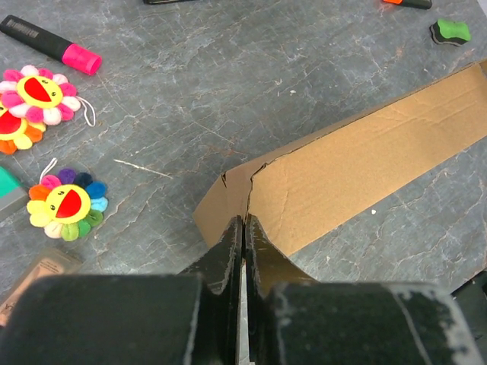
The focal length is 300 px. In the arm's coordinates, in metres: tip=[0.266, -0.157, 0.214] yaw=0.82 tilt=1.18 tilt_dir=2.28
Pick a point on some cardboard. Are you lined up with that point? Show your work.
Cardboard: pixel (305, 188)
Going straight down, the gripper lands at: (200, 248)
Error right in the picture ≈ 0.045 m
Error up in the picture ≈ 0.026 m
Picture right, in the arm's axes = (cos(yaw), sin(yaw)) = (cos(0.82), sin(0.82)) = (0.682, 0.731)
Picture up, in the arm's axes = (-sin(yaw), cos(yaw)) = (-0.731, 0.682)
Move = error right × picture right + error up × picture up = 0.045 × (0.682, 0.731) + 0.026 × (-0.731, 0.682) = (0.012, 0.051) m
New position = tip + move = (0.266, -0.157) + (0.012, 0.051) = (0.278, -0.106) m
Length of the move = √(0.012² + 0.051²) = 0.052 m
Lined up (within 0.02 m)? 0.052 ≥ 0.02, so no
